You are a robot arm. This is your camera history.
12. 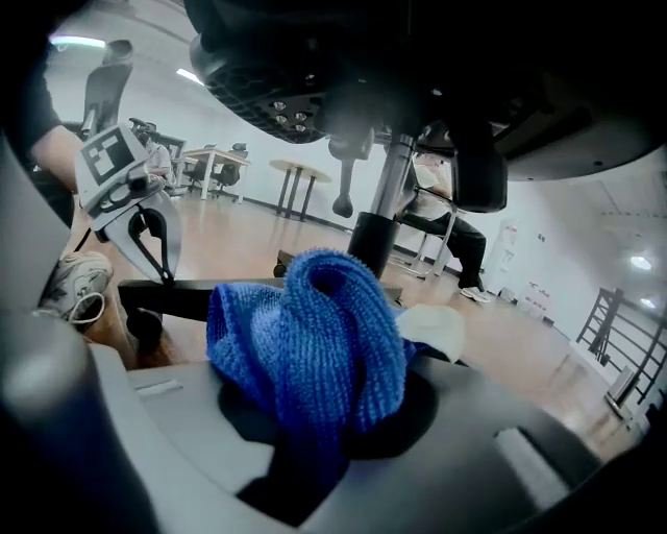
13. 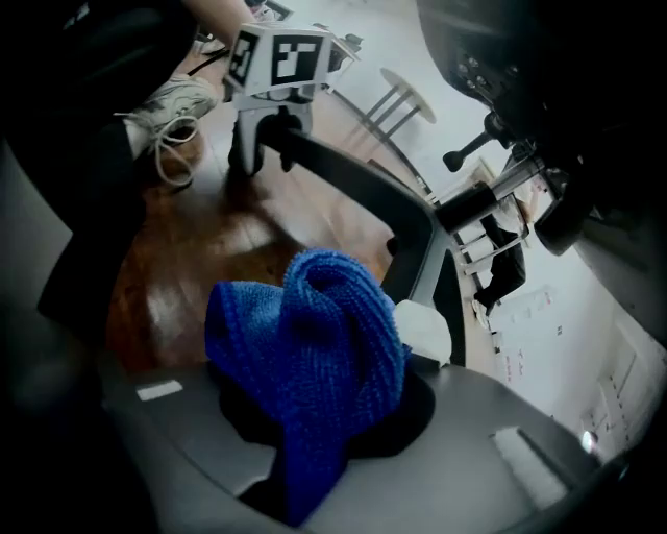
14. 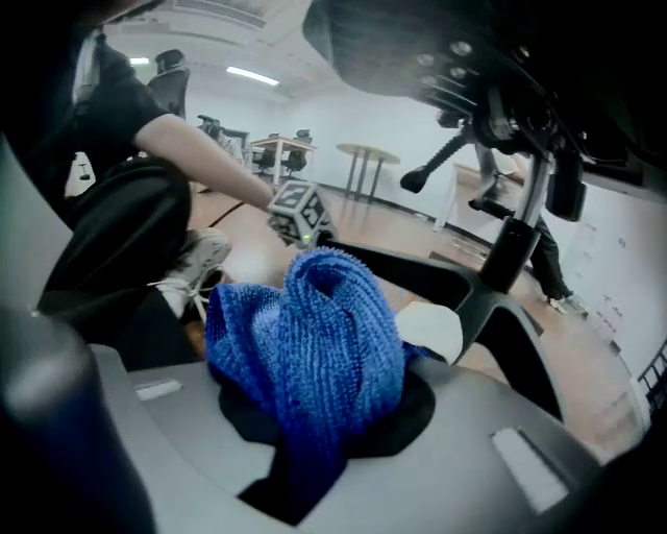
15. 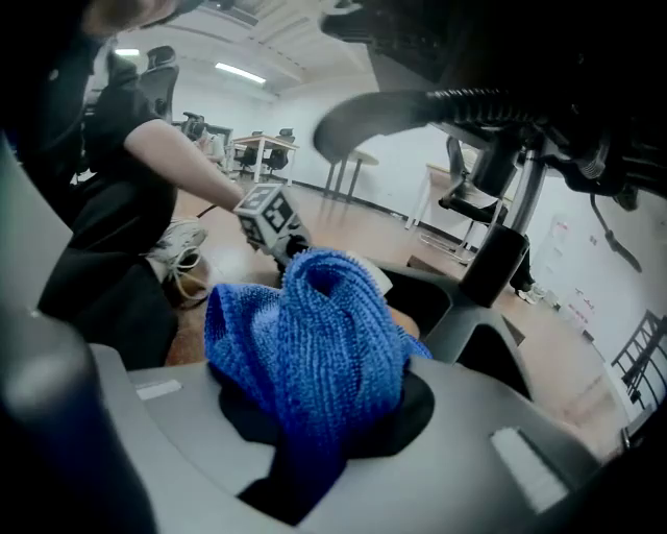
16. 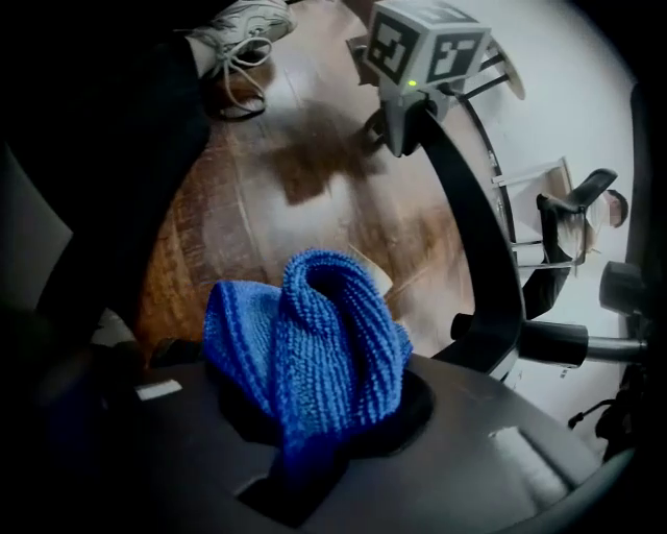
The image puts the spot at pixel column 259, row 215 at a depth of 0.15 m.
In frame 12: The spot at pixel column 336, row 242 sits 1.51 m from the camera.
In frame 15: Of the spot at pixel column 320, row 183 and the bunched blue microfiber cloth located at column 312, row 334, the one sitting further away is the spot at pixel column 320, row 183.
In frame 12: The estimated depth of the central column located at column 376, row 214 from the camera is 0.15 m.
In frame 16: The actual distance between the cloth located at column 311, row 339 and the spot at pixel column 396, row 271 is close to 0.20 m.
